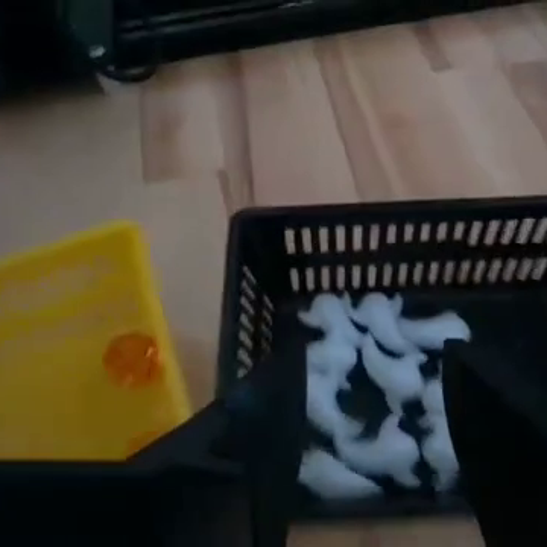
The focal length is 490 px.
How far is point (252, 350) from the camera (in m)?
0.189
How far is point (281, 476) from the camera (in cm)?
7.6
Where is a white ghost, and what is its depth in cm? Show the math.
Position in the image: (383, 456)
Opposite edges: (356, 470), (416, 445)
Size in the image = sqrt((416 - 356)^2 + (470 - 445)^2) = 65 px
Actual size: about 2.5 cm
Distance = focal length * actual size / size in the image = 490 * 2.5 / 65 = 18.8 cm
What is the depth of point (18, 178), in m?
0.278
